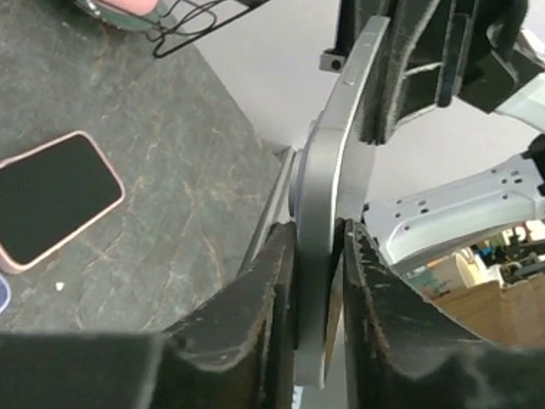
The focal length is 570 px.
(1) With the least rotation, the arm should get the phone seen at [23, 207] off the edge of the image. Should the camera yaw left or right?
Solution: right
(2) If the photo were rotated a quarter turn clockwise, would the phone end up nearer the top or bottom?
Solution: top
